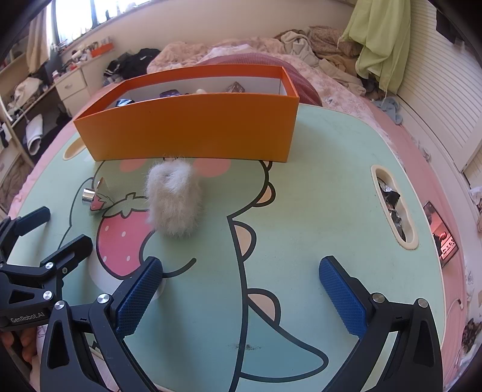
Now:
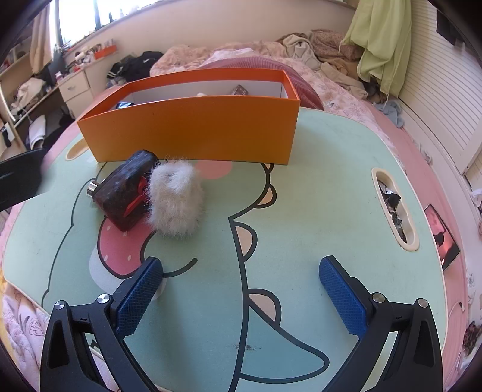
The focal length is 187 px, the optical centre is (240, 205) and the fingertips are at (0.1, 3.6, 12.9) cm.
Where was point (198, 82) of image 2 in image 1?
[195, 79]
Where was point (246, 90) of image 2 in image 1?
[243, 88]
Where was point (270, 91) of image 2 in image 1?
[268, 88]
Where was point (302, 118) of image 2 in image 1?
[301, 114]
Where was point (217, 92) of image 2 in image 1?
[215, 89]
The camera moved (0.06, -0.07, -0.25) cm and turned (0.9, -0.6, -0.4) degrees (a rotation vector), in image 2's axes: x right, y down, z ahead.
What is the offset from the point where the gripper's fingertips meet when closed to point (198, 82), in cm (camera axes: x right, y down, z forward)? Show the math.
In image 1: (195, 79)
Lens distortion: too large to triangulate
Estimated depth ≈ 22.5 cm
Right of the camera ≈ -6.1 cm
Down from the camera ≈ -18.0 cm
Offset = (right, down, depth) − fingertips = (-6.1, -18.0, 22.5) − (0.1, 3.6, 12.9) = (-6.2, -21.6, 9.6) cm
Between the fingers? no
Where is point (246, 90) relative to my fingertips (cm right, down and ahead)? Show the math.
In image 1: (243, 88)
Lens distortion: too large to triangulate
Estimated depth ≈ 22.9 cm
Right of the camera ≈ 0.8 cm
Down from the camera ≈ -16.3 cm
Offset = (right, down, depth) − fingertips = (0.8, -16.3, 22.9) − (0.1, 3.6, 12.9) = (0.7, -19.9, 10.0) cm
Between the fingers? no
